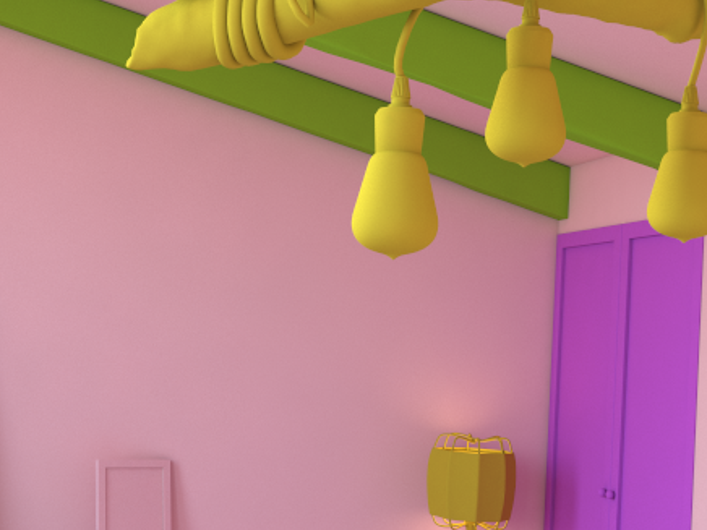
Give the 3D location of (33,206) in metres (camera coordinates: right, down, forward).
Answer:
(-1.65, -0.30, 7.31)

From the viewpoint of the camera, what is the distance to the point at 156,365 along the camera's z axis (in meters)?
7.43

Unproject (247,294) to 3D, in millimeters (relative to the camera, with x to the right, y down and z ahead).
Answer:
(-561, 154, 7560)

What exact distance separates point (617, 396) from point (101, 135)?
292cm

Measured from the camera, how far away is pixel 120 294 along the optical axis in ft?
24.3

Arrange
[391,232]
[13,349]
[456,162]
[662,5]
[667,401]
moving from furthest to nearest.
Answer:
[456,162], [13,349], [667,401], [662,5], [391,232]

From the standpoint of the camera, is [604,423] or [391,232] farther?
[604,423]

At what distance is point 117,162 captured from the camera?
742cm

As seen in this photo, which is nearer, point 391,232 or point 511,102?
point 391,232

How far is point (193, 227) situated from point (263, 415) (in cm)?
106

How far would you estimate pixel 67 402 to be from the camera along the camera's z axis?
7.31 meters

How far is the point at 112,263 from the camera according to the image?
7.40 meters

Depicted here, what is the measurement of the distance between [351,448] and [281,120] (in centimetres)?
177

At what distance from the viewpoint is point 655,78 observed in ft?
19.4

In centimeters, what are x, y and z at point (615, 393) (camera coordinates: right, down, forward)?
(127, 63, 711)

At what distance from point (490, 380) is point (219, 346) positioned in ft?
4.91

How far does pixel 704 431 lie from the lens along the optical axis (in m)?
6.23

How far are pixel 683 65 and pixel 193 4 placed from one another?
4.11 metres

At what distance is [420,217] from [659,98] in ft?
15.3

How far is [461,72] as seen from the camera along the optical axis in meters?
5.91

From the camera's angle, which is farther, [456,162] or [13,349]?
[456,162]

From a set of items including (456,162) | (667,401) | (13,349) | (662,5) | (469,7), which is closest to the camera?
(662,5)

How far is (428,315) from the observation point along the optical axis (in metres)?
7.79
